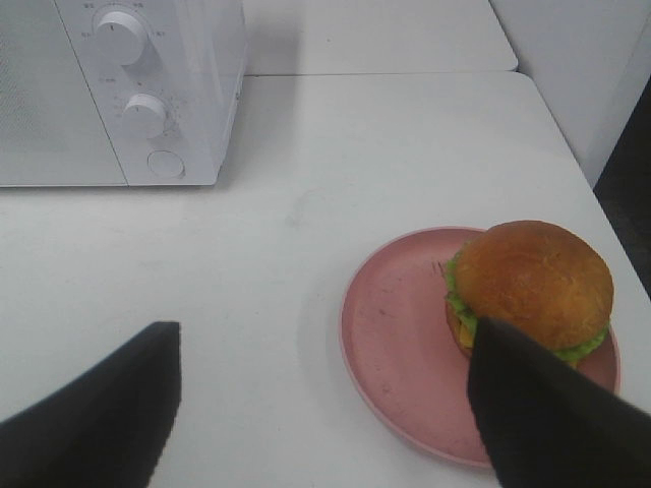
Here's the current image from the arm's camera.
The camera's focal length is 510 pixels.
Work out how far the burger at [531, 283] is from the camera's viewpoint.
32.9 cm
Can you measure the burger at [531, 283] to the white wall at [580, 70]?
35.4 cm
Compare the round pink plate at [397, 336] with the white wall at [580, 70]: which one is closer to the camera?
the round pink plate
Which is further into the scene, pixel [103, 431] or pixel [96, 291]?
pixel [96, 291]
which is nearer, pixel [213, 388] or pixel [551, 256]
pixel [551, 256]
